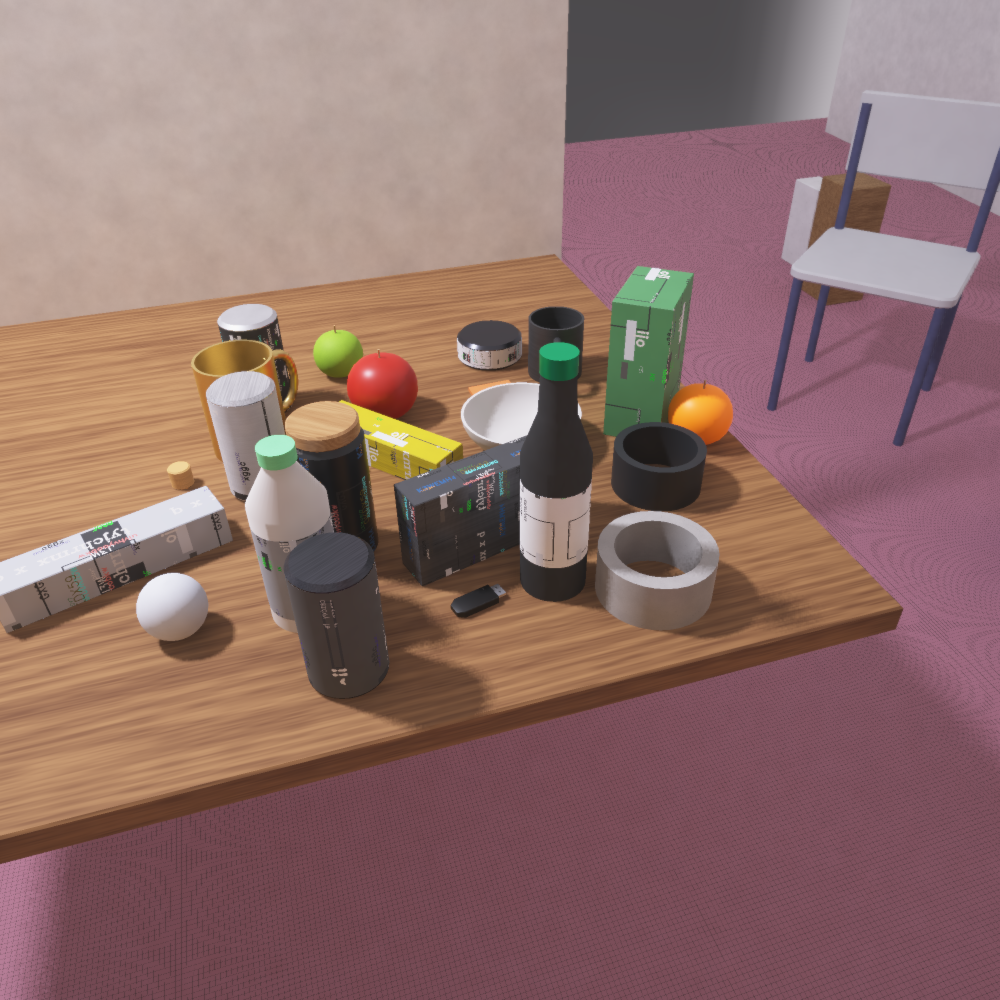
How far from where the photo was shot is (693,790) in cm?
156.2

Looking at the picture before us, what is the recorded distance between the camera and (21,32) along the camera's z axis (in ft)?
3.394

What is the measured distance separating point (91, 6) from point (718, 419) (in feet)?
3.013

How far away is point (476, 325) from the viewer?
111.9 centimetres

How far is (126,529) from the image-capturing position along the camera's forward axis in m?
0.774

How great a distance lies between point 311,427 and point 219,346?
276mm

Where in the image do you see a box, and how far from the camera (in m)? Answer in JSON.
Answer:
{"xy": [646, 347], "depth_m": 0.881}

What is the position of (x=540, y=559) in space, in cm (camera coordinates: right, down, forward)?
(3.5, 5.1, 72.1)

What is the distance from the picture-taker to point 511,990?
1.290m

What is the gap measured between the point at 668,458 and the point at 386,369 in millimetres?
330

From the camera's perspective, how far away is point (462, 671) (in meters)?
0.684

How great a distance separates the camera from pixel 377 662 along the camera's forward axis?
65.6 centimetres

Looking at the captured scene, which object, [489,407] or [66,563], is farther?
[489,407]

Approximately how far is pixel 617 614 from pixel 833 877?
0.997 m

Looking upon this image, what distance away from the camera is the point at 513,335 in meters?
1.094

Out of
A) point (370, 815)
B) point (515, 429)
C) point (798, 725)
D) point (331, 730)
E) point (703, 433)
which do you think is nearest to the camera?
point (331, 730)

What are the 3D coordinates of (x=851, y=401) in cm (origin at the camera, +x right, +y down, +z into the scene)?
(111.9, -31.4, 267.3)

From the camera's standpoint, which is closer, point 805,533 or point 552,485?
point 552,485
